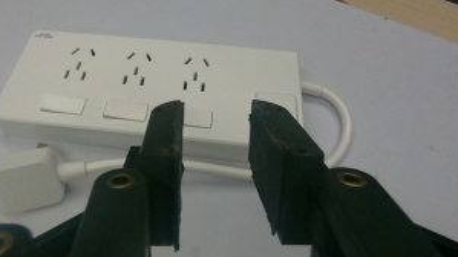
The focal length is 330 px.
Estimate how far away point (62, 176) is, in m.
0.204
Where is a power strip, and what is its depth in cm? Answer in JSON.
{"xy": [89, 81], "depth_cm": 24.2}
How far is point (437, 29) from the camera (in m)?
0.327
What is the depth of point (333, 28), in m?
0.306
